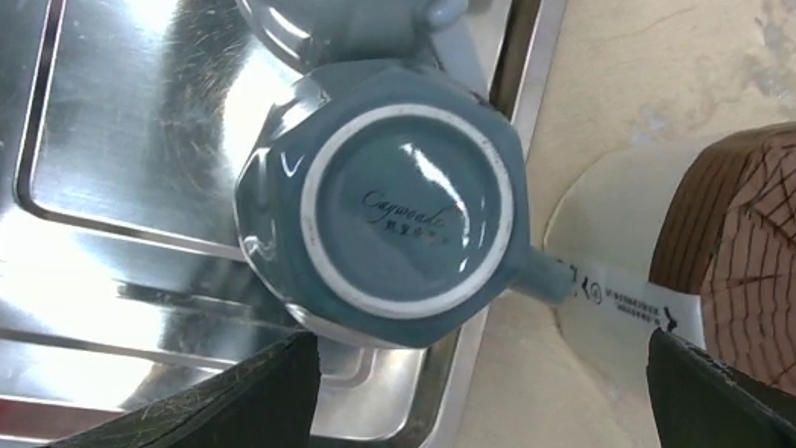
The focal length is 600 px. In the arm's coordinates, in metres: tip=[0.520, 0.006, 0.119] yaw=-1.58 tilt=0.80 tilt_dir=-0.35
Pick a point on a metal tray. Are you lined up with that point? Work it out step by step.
Metal tray: pixel (132, 81)
Spot straight below the gripper: (403, 284)
Gap right in the image ≈ -0.094 m
Gap up in the image ≈ 0.076 m
Image right, in the arm's axes = (cos(yaw), sin(yaw)) = (cos(-1.58), sin(-1.58)) = (-0.009, -1.000)
Image up, in the arm's axes = (-sin(yaw), cos(yaw)) = (1.000, -0.009)
Move = gap right × image right + gap up × image up = -0.094 × (-0.009, -1.000) + 0.076 × (1.000, -0.009) = (0.077, 0.093) m
Target = tip + move = (0.520, 0.006) + (0.077, 0.093) = (0.597, 0.099) m
Distance to move = √(0.077² + 0.093²) = 0.121 m
Lined up (within 0.02 m)? 0.121 ≥ 0.02, so no
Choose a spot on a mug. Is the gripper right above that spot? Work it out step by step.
Mug: pixel (382, 205)
Spot straight below the gripper: (403, 284)
Gap right in the image ≈ -0.024 m
Gap up in the image ≈ 0.035 m
Image right, in the arm's axes = (cos(yaw), sin(yaw)) = (cos(-1.58), sin(-1.58)) = (-0.009, -1.000)
Image up, in the arm's axes = (-sin(yaw), cos(yaw)) = (1.000, -0.009)
Move = gap right × image right + gap up × image up = -0.024 × (-0.009, -1.000) + 0.035 × (1.000, -0.009) = (0.035, 0.024) m
Target = tip + move = (0.520, 0.006) + (0.035, 0.024) = (0.555, 0.030) m
Distance to move = √(0.035² + 0.024²) = 0.042 m
Lined up (within 0.02 m)? 0.042 ≥ 0.02, so no
